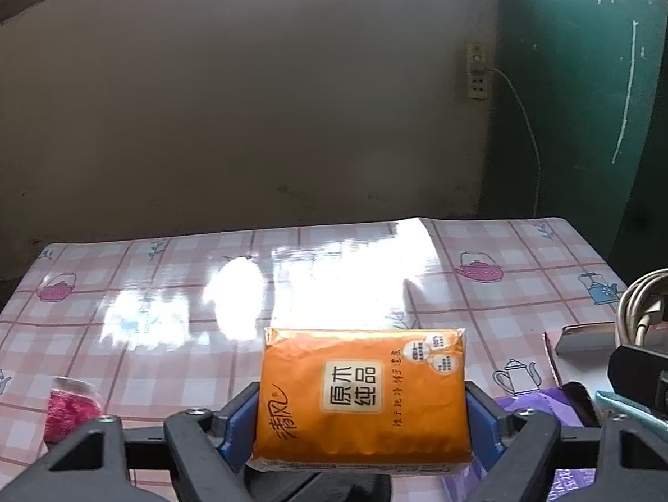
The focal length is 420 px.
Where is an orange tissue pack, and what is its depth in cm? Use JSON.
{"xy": [365, 398], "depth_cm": 12.6}
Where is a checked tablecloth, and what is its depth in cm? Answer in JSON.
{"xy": [168, 294], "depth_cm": 47.3}
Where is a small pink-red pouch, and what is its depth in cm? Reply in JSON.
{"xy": [70, 410], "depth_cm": 26.7}
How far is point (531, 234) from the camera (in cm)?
59.9
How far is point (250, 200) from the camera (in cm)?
112.9
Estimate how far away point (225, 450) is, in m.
0.095
